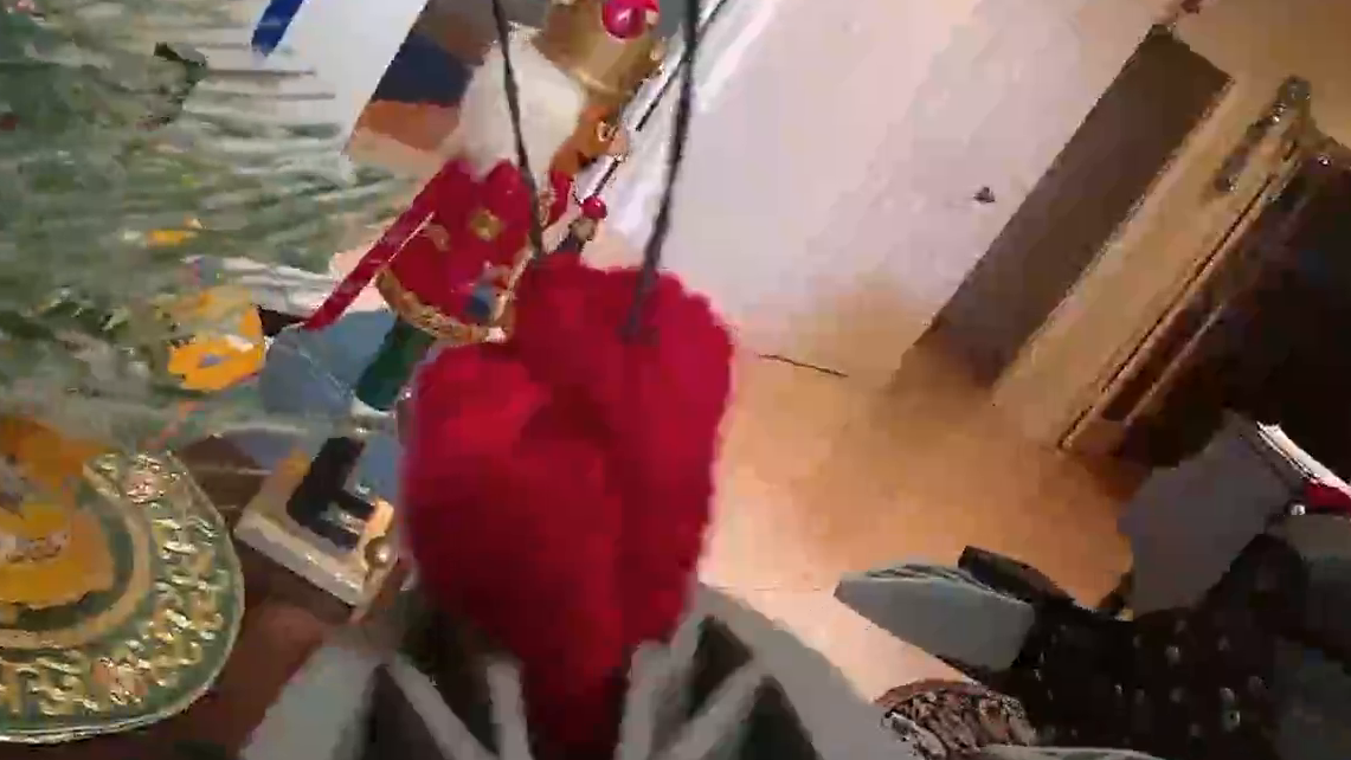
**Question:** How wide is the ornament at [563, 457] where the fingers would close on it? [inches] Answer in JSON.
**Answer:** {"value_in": 1}

